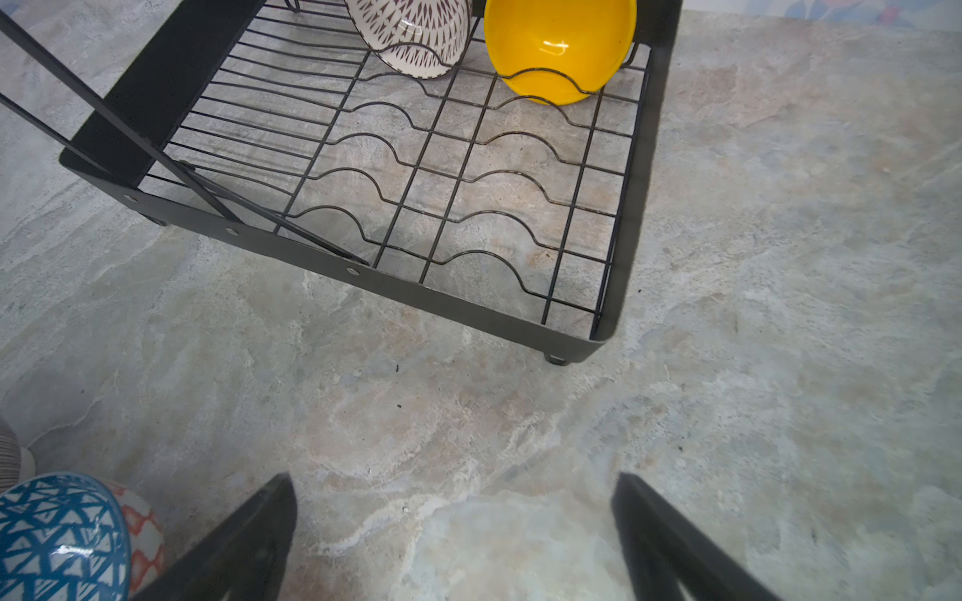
Is the plain yellow bowl seen at (559, 46) left or right of the robot hand?
right
Would a 10 cm advance of the TCP along its approach vector fall short of the plain yellow bowl seen at (559, 46)? Yes or no?
yes
